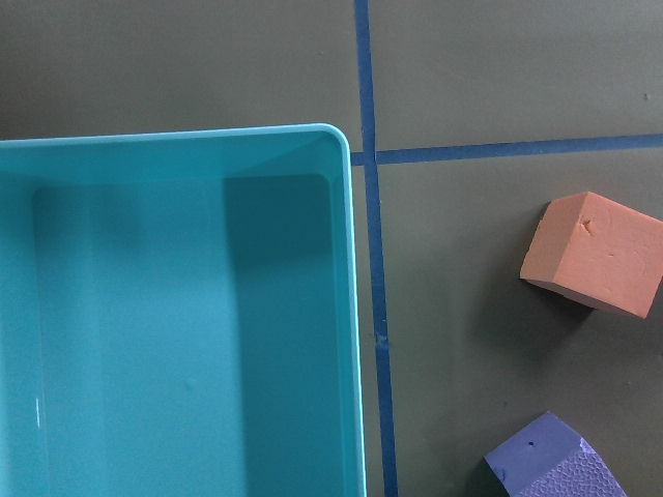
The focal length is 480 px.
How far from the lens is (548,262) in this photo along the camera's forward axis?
1.037 feet

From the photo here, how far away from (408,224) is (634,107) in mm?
189

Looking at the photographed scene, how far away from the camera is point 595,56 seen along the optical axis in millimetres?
357

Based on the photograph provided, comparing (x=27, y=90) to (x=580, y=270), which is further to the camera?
(x=27, y=90)

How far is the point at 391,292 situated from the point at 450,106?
145mm

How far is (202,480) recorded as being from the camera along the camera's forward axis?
1.178 ft

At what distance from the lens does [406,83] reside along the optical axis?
0.358 meters

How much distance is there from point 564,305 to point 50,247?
0.385 meters

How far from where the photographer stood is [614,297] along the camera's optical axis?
0.299 m

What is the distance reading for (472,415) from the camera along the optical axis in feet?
1.180

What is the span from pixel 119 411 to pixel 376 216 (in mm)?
240

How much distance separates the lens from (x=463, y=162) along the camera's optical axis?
14.09 inches

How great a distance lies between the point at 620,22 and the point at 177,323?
39.8cm

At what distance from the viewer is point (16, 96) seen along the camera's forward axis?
35.8 cm

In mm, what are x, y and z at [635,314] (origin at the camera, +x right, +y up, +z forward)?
(189, -39, 299)

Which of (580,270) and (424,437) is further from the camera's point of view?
(424,437)

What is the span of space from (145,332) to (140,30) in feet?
0.739

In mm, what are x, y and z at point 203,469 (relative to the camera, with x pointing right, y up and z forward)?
(-96, -163, 359)

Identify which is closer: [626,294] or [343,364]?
[626,294]

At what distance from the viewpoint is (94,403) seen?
359mm

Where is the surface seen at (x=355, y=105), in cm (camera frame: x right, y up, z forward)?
(1.8, 10.9, 35.8)
